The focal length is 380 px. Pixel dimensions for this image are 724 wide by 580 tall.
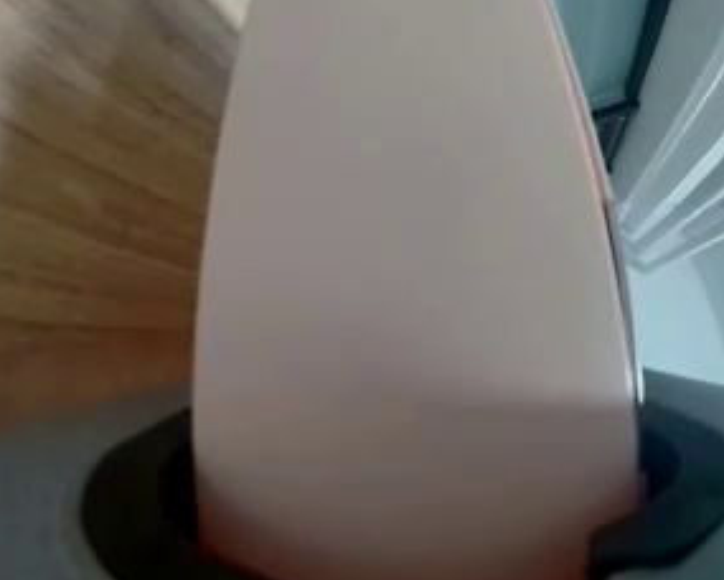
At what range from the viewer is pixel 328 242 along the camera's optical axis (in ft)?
0.27

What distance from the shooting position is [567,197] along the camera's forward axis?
74 millimetres

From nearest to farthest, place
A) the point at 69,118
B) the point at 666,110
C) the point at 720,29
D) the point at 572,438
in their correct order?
the point at 572,438
the point at 69,118
the point at 720,29
the point at 666,110

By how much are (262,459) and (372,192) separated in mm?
60

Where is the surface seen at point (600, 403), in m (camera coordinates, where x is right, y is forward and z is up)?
(0.047, 0.071, -0.025)

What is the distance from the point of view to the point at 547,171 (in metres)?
0.07

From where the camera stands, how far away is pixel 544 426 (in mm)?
73

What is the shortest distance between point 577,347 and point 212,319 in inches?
2.97

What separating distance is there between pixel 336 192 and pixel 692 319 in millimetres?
4154

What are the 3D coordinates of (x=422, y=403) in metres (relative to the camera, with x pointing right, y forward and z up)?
(0.011, 0.076, -0.022)

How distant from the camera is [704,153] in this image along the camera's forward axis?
1435 mm

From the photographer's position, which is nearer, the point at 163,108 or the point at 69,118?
the point at 69,118

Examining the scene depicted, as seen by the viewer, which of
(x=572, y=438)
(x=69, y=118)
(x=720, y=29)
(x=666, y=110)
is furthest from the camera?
(x=666, y=110)

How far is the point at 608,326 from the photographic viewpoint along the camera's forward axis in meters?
0.07

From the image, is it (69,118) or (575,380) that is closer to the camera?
(575,380)

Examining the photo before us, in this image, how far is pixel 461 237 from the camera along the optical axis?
0.08 m

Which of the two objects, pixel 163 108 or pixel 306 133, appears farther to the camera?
pixel 163 108

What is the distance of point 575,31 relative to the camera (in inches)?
44.44

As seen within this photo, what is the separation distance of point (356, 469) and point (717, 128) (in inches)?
84.00

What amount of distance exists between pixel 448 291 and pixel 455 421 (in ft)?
0.08

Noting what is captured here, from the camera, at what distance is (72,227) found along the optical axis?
121 millimetres

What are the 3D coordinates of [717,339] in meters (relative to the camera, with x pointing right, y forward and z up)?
(3.232, 2.813, -0.695)

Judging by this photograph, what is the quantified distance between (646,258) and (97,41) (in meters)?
3.83
